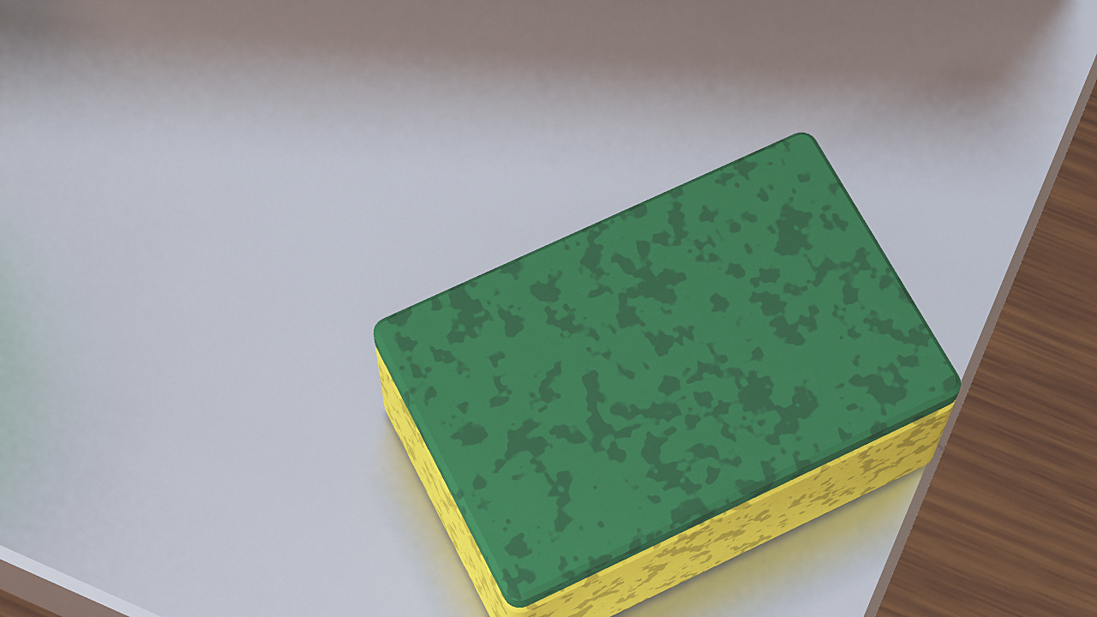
The distance between the camera and the sponge at pixel (665,387) comes out to 17.9 inches.
The z-distance from the camera to the point at (905,560) is 51.9 inches.
As the crow flies, the sponge at pixel (665,387) to the point at (909,506) is 2.4 inches.
The camera is separated from the point at (424,485) by 19.1 inches.
